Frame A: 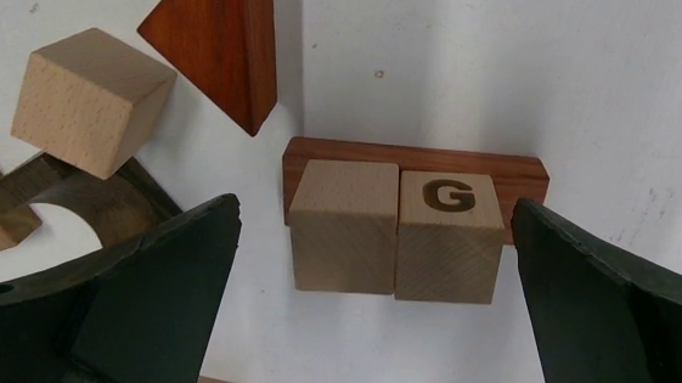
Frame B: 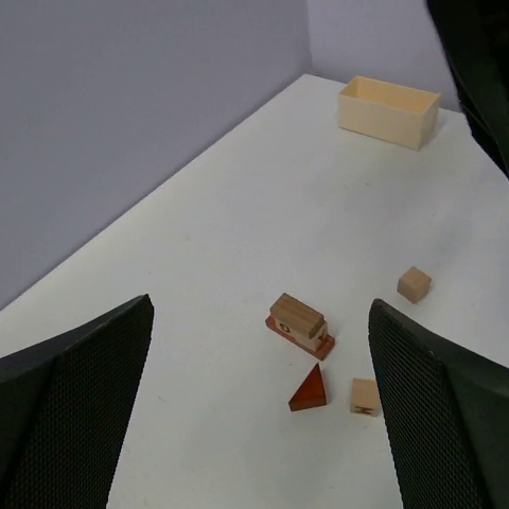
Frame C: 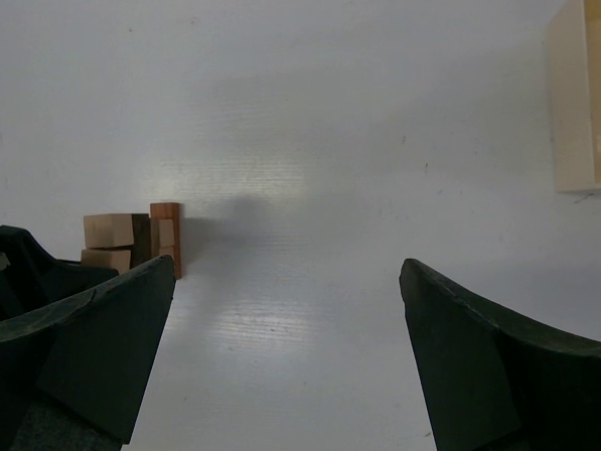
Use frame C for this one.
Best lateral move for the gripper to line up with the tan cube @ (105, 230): left.
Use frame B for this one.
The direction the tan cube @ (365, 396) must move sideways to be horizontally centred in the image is left.
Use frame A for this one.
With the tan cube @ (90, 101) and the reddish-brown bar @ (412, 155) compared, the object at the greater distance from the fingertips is the tan cube.
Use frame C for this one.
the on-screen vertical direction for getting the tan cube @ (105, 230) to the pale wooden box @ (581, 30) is up
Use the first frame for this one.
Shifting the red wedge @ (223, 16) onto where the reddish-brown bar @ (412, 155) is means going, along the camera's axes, 5.0cm right, 3.6cm down and 4.3cm forward.
